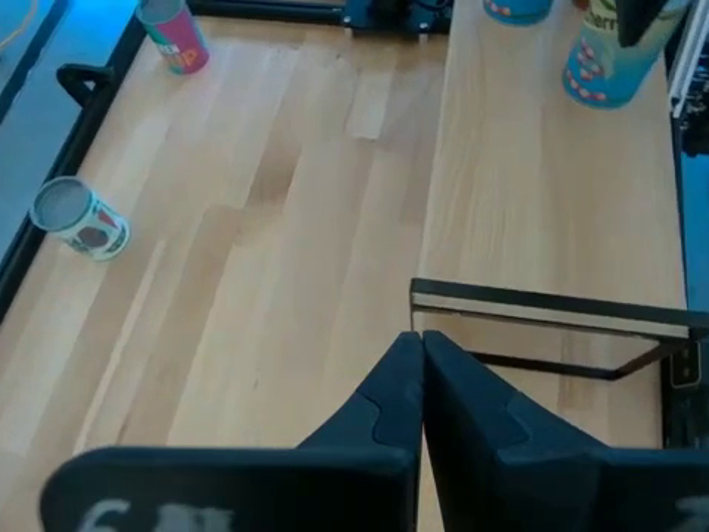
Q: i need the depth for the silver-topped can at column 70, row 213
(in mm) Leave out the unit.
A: 506
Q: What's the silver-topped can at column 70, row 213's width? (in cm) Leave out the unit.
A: 6
